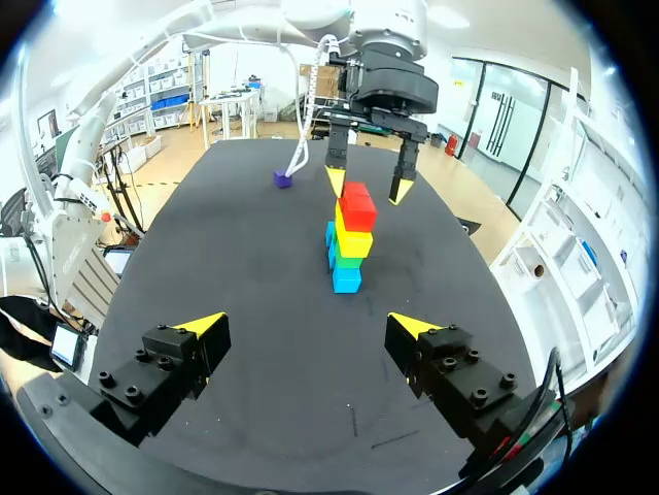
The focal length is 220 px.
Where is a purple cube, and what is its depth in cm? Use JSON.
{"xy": [282, 180], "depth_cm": 45.0}
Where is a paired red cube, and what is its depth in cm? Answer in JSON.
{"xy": [357, 208], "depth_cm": 22.6}
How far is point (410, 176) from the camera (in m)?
0.25
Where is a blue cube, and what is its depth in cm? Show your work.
Pixel: (346, 278)
Endpoints: (333, 279), (360, 279)
Span in pixels = 360 - 333 = 27 px
Real span ≈ 3.5 cm
Depth = focal length * real span / span in pixels = 220 * 3.5 / 27 = 28.5 cm
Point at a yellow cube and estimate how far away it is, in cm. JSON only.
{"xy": [355, 244], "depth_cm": 24.0}
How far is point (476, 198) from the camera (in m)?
2.35
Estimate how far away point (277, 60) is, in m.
2.88
